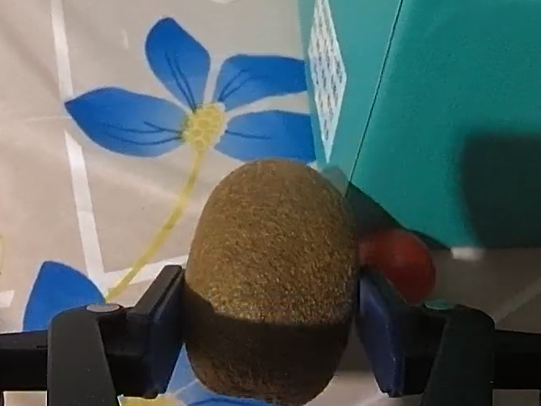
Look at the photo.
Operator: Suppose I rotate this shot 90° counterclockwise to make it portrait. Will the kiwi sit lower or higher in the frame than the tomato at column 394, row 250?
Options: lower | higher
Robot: lower
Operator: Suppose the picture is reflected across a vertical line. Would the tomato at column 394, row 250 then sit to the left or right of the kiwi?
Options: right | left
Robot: left
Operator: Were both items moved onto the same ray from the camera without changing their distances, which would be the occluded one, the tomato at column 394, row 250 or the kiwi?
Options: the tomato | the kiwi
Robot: the tomato
